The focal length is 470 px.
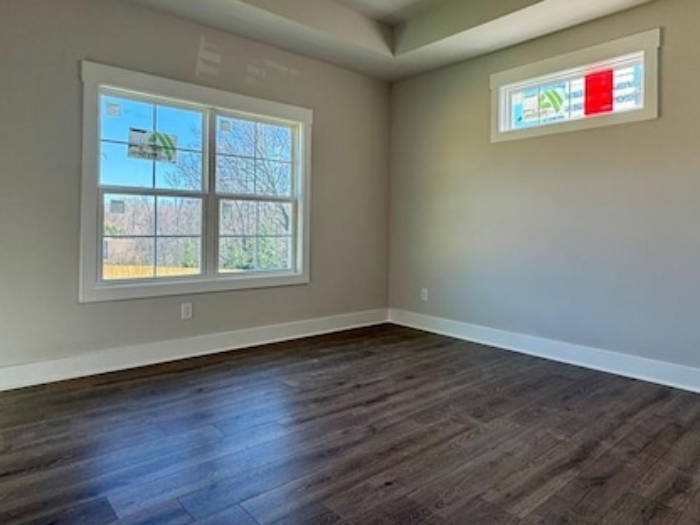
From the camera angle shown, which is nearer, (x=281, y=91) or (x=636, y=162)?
(x=636, y=162)

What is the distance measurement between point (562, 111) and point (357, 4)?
2.05 m

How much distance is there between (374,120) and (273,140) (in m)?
1.34

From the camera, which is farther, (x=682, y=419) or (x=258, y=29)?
(x=258, y=29)

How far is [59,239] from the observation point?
11.0 ft

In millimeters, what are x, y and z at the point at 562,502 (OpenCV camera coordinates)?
(879, 978, 1993)

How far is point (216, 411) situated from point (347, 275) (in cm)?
255

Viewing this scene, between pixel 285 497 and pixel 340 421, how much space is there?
2.55ft

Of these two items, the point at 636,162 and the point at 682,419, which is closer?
the point at 682,419

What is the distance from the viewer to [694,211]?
3233 mm

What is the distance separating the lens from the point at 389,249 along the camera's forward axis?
553 centimetres

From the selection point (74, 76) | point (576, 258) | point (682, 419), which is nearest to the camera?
point (682, 419)

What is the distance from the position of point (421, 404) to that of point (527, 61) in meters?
3.12

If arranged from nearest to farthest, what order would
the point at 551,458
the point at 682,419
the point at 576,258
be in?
the point at 551,458 → the point at 682,419 → the point at 576,258

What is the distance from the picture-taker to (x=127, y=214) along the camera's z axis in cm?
368

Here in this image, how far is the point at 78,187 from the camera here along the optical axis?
3.38 metres

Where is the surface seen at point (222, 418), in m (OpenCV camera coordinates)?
(-0.73, 0.88, 2.77)

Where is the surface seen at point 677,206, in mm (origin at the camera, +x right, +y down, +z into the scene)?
(2364, -418, 3310)

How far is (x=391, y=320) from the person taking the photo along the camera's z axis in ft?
18.3

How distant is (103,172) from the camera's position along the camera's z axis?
3533mm

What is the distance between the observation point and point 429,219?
200 inches

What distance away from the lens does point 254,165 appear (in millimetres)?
4418

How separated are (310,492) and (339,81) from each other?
13.4ft
